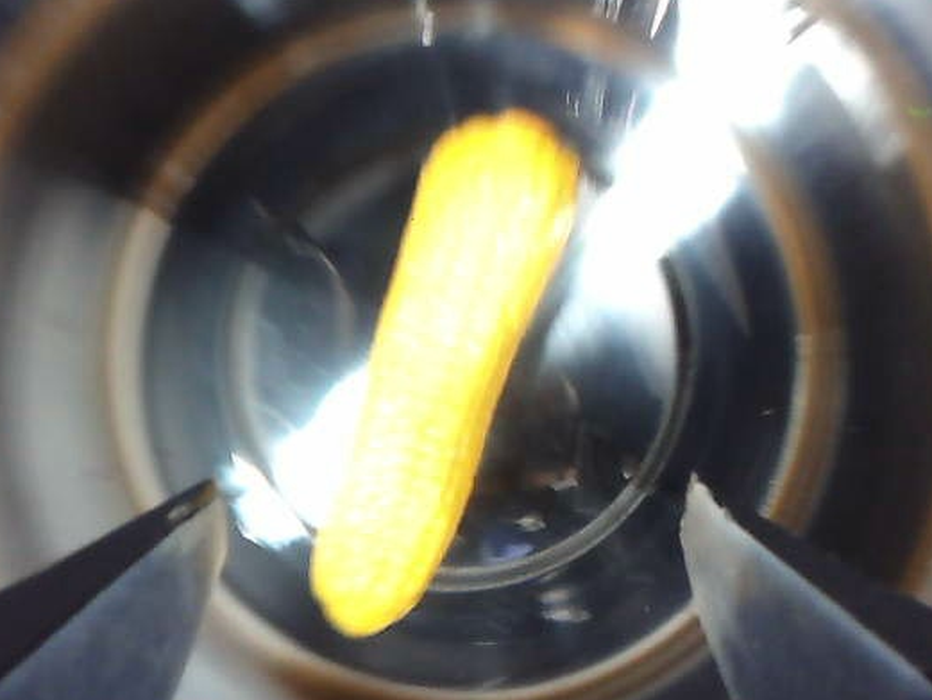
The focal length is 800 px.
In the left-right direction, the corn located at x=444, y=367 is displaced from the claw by 0.2 centimeters to the left.
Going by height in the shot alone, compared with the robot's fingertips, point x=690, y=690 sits lower.
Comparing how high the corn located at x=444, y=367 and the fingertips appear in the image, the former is higher.
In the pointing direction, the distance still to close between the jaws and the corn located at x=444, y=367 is 5.3 centimeters.
